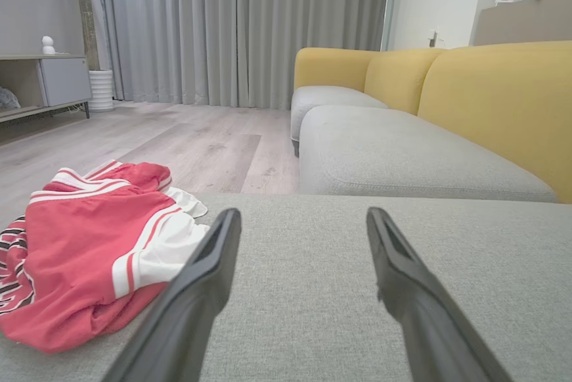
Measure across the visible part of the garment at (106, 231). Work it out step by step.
True size ≈ 22.5 cm
Edge pixels: (4, 334), (169, 170)
Apparent size = √((169 − 4)² + (334 − 170)²) = 233 px
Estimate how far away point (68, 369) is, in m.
0.204
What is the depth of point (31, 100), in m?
2.103
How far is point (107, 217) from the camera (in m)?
0.308
